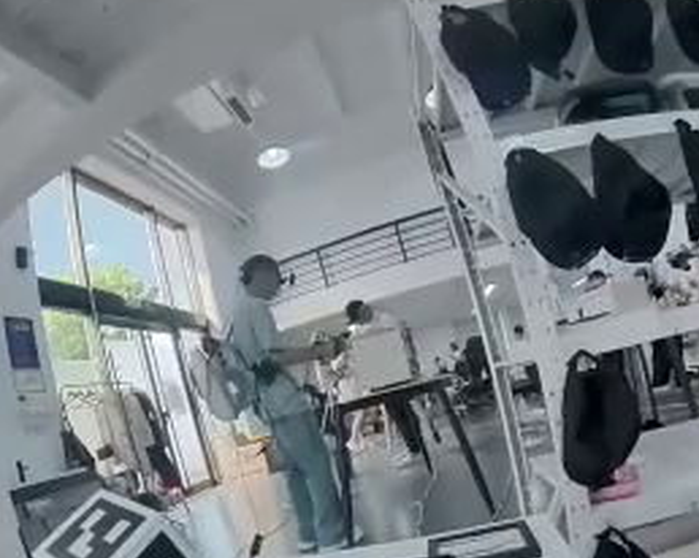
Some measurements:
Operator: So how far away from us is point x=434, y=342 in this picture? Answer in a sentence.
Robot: I'd say 5.07 meters.
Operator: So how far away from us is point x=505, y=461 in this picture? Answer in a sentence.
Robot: I'd say 2.50 meters.
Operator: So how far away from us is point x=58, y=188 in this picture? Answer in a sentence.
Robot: I'd say 4.06 meters.
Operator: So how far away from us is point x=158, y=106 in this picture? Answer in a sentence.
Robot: I'd say 1.88 meters.
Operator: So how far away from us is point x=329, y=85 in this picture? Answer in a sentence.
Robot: I'd say 5.23 meters.
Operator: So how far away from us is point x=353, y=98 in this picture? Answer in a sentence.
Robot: I'd say 5.65 meters.
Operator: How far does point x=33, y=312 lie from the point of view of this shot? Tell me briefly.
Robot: Roughly 2.94 meters.
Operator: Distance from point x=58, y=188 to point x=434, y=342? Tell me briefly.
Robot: Roughly 4.70 meters.
